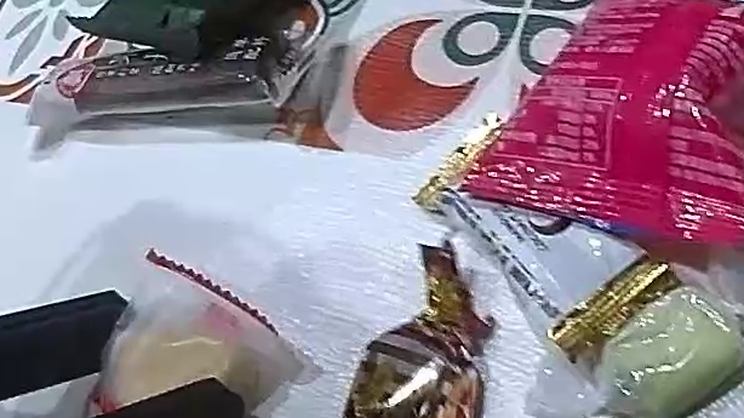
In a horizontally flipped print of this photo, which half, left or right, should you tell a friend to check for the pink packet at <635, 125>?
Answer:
Left
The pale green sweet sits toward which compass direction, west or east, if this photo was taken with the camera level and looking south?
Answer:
West
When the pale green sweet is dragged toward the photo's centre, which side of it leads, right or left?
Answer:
Left
